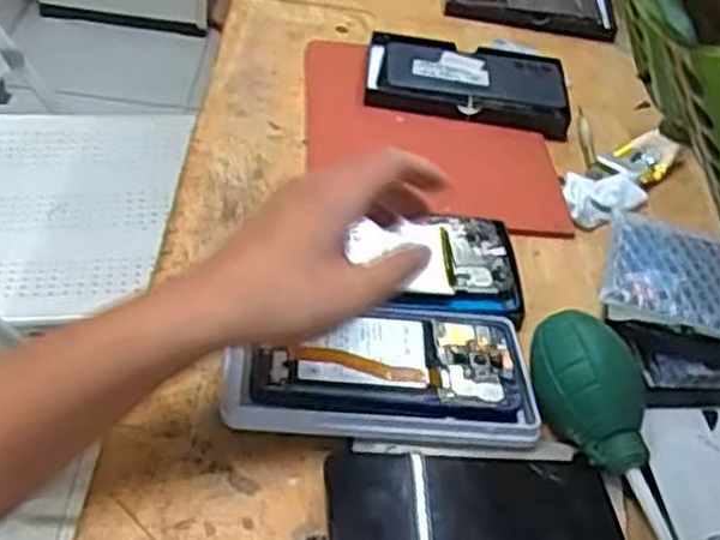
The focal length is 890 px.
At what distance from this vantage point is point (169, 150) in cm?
106.6

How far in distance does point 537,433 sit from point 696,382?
0.388ft

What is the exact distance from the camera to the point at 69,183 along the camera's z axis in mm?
1060

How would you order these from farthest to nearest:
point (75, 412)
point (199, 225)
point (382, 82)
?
point (382, 82) > point (199, 225) > point (75, 412)

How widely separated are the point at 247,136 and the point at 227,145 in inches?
0.80

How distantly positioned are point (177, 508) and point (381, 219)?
7.94 inches

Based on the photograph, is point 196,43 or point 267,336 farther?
point 196,43

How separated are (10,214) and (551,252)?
65.4cm

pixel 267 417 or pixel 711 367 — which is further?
pixel 711 367

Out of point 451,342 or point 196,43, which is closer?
point 451,342

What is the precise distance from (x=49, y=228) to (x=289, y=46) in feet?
1.26

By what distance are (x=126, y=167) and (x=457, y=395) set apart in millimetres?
668

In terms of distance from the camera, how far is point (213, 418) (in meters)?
0.51

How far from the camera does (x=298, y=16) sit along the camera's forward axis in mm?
846

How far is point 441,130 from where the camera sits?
0.73 m

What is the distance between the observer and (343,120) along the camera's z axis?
708 mm

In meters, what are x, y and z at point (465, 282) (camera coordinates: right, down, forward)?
(0.070, 0.008, 0.592)

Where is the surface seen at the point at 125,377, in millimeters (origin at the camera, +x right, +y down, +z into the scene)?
(-110, 51, 421)

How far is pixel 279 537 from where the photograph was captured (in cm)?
46.1

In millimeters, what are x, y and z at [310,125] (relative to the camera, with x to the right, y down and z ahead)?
(-40, -115, 710)

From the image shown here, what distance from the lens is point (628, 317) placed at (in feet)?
1.81

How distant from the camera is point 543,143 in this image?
2.403ft

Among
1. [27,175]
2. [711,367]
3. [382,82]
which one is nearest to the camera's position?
[711,367]
